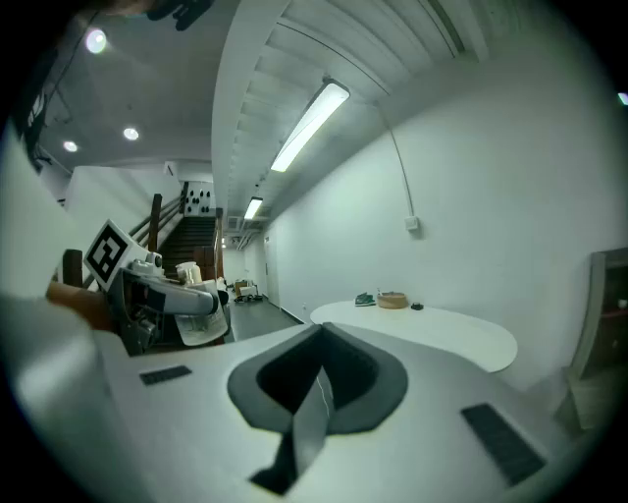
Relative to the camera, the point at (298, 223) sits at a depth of 2.41 metres.
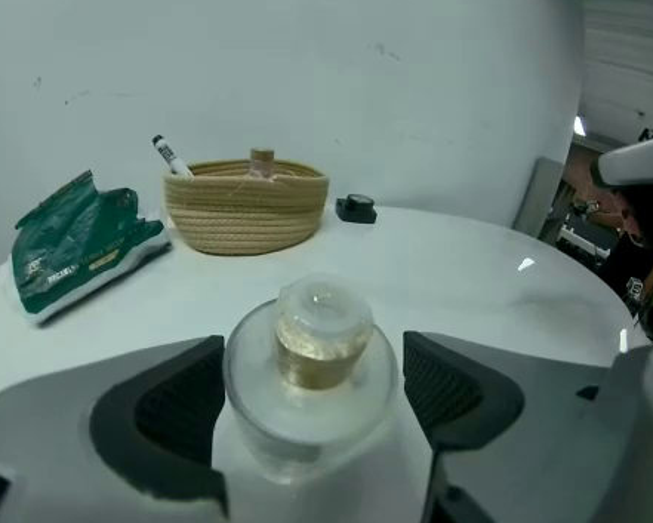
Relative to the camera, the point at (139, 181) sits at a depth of 0.27 metres.
